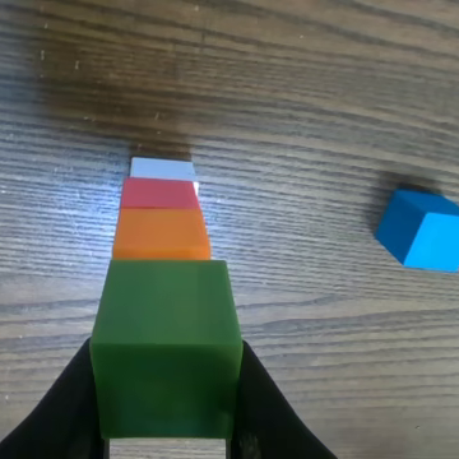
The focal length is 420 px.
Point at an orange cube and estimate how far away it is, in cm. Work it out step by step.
Position in the image: (158, 233)
Opposite edges: (116, 234), (207, 234)
Size in pixels = 207 - 116 = 91 px
True size ~ 2.4 cm
Distance from the camera = focal length * true size / size in pixels = 420 * 2.4 / 91 = 11.1 cm
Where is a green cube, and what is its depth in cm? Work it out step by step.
Position in the image: (167, 339)
Opposite edges: (91, 349), (241, 349)
Size in pixels = 241 - 91 = 150 px
True size ~ 2.8 cm
Distance from the camera = focal length * true size / size in pixels = 420 * 2.8 / 150 = 7.8 cm
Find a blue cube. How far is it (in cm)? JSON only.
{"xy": [427, 230], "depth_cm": 17.0}
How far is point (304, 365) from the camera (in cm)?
23.5
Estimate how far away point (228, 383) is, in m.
0.08
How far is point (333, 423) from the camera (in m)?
0.26
